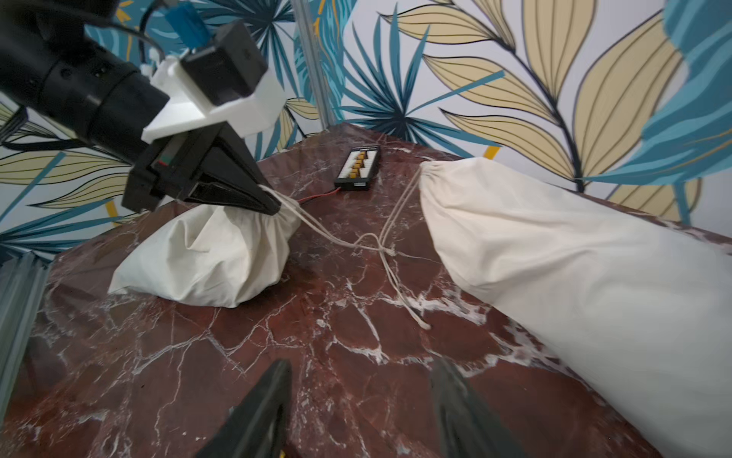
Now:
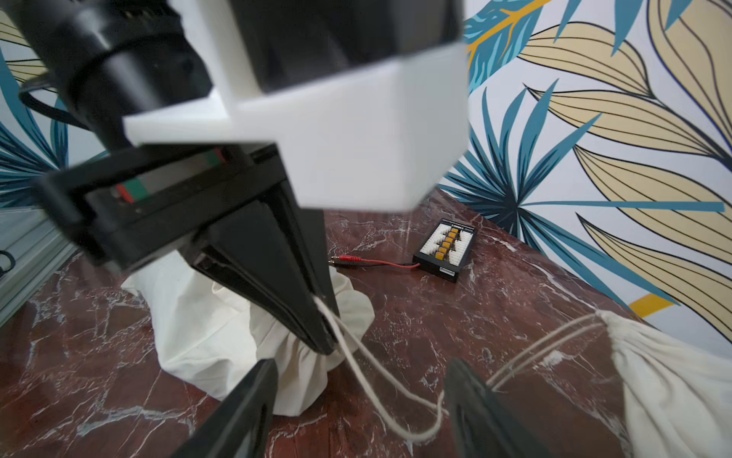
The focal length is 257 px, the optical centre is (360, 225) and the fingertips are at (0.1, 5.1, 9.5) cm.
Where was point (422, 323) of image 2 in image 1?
[348, 224]
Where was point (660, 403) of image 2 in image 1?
[431, 192]
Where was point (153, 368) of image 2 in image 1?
[165, 325]
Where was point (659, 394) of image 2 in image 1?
[431, 188]
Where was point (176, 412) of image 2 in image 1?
[196, 336]
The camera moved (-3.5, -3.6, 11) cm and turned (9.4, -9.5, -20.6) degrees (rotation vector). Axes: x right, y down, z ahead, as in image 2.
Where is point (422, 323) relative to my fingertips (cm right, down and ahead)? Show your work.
Match in image 1: (348, 224)
Lens distortion: small, but non-square pixels can throw off triangulation
Depth ≈ 30.0 cm
Right of the camera ≈ 7.3 cm
Down from the camera ≈ 10.7 cm
Offset = (right, down, depth) − fingertips = (7.3, 10.7, 30.0) − (0.1, 5.1, 9.5) = (7.2, 5.6, 20.5) cm
If I closed now, would that point be between the fingertips? no
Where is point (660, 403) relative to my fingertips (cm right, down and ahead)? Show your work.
Match in image 1: (431, 192)
Lens distortion: small
With the camera's turn undone = (431, 192) rotated by (-9.4, 9.5, 20.6) degrees = (479, 270)
Disparity in x = 479 − 660 = -181 px
Pixels from centre = 479 − 360 = 119 px
Depth = (focal length × move right − pixels from centre × move ahead) / disparity = (257 × (-3.5) − 119 × 11) / (-181) = (-899.5 − 1309) / (-181) = -2208.5 / (-181) = 12.2 cm
Right of the camera ≈ 14.3 cm
Down from the camera ≈ 7.9 cm
Offset = (right, down, depth) − fingertips = (14.3, 7.9, 12.2) − (0.1, 5.1, 9.5) = (14.2, 2.8, 2.7) cm
If I closed now, would that point be between the fingertips? no
